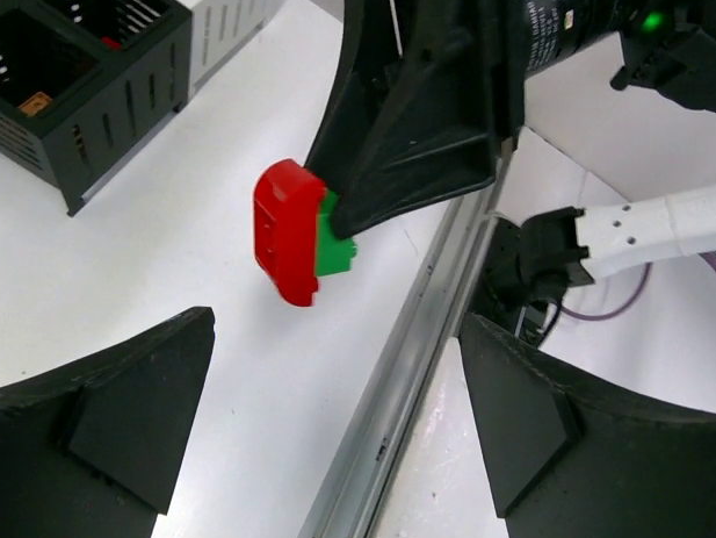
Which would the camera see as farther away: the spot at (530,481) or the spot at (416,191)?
the spot at (416,191)

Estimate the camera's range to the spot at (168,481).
0.116 metres

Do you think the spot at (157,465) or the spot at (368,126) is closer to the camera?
the spot at (157,465)

